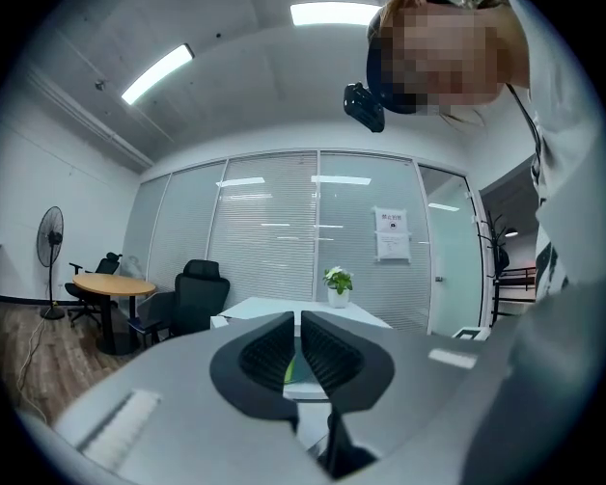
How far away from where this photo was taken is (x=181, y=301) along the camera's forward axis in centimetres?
100.3

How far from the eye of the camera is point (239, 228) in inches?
52.62

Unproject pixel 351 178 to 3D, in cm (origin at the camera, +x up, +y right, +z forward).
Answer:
(63.7, 48.8, 134.8)

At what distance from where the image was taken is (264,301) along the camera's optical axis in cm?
54.3

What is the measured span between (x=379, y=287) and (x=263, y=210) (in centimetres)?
126.6

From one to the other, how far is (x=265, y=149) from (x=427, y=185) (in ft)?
6.303

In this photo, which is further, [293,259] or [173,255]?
[173,255]

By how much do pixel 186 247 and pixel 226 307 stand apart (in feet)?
2.671

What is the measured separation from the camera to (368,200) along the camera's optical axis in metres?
1.293

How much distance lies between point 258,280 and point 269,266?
16.0 cm

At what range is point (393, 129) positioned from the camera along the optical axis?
1424mm

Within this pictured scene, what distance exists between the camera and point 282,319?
99mm

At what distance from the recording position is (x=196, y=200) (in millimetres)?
1461

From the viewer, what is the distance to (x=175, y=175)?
63.03 inches

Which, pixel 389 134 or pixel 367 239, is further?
pixel 389 134

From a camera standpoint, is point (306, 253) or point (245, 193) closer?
point (306, 253)

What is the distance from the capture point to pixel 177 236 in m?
1.402

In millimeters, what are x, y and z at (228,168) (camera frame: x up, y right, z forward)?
(882, -883, 1498)

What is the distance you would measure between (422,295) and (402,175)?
4.055ft

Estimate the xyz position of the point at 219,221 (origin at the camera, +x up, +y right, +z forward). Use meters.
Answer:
(0.219, -0.860, 1.371)

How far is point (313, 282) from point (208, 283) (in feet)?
2.943
